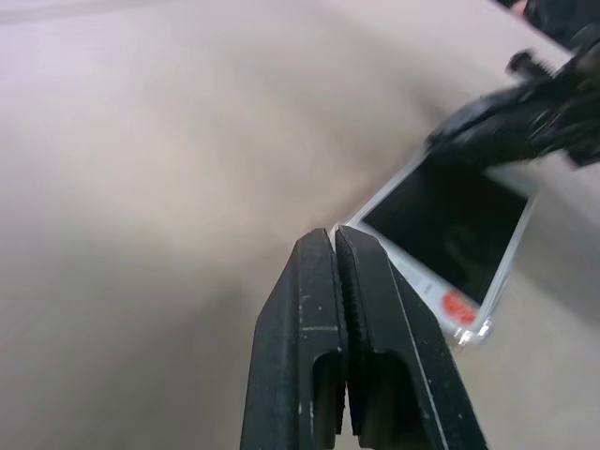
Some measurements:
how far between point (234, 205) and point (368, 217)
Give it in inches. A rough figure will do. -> 2
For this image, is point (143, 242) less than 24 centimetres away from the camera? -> yes
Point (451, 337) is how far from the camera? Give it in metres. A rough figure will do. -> 0.12
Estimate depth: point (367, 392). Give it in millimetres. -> 60
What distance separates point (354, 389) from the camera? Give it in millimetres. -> 61
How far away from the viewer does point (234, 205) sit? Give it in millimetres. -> 124
